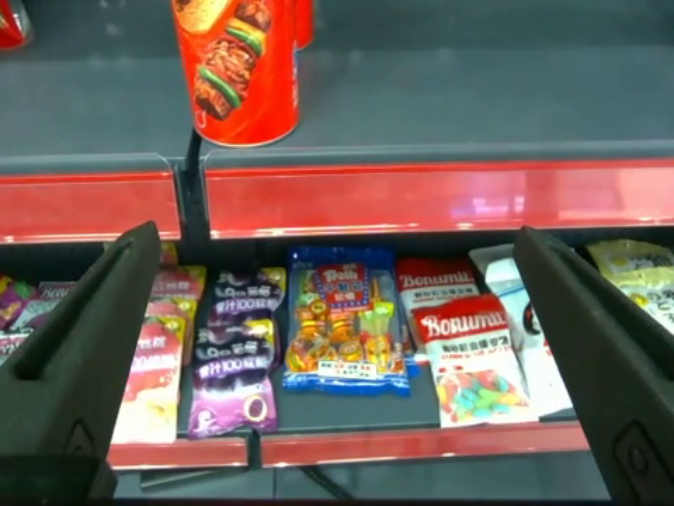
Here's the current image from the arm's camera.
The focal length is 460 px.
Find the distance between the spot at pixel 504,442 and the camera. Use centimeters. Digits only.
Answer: 57.7
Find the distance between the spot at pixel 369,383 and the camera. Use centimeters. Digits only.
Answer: 56.9
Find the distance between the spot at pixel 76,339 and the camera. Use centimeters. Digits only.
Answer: 8.3
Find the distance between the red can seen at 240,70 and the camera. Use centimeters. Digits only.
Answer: 22.4
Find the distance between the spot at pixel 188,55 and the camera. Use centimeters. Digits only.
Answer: 22.7
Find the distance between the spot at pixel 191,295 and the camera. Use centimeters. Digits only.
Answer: 64.1
